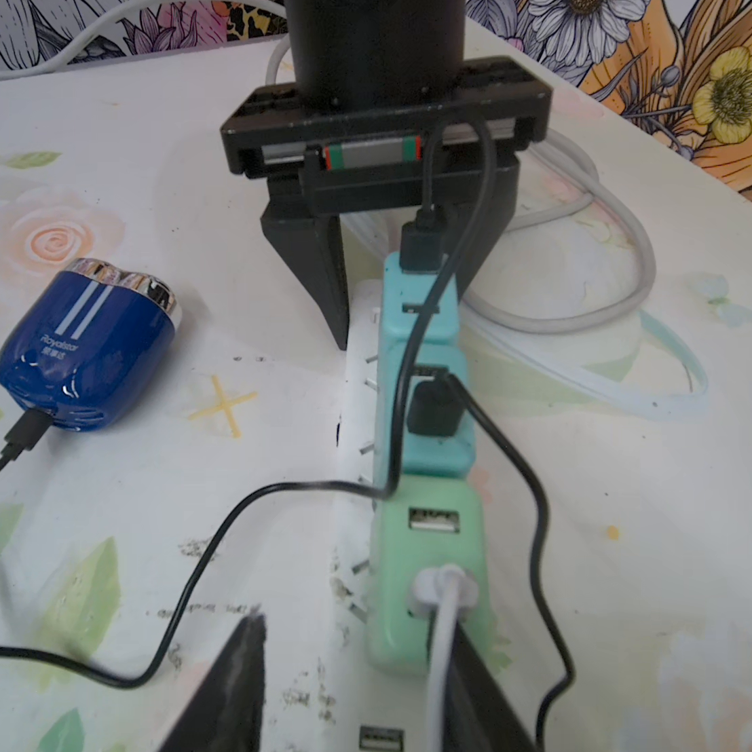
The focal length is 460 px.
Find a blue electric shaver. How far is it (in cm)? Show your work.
Position in the image: (83, 349)
Edges: (45, 412), (131, 272)
Size in the image = sqrt((131 - 45)^2 + (412 - 272)^2) = 164 px
Actual size: about 6.3 cm
Depth = focal length * actual size / size in the image = 460 * 6.3 / 164 = 17.7 cm
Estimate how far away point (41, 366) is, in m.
0.173
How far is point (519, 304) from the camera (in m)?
0.262
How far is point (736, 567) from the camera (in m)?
0.193
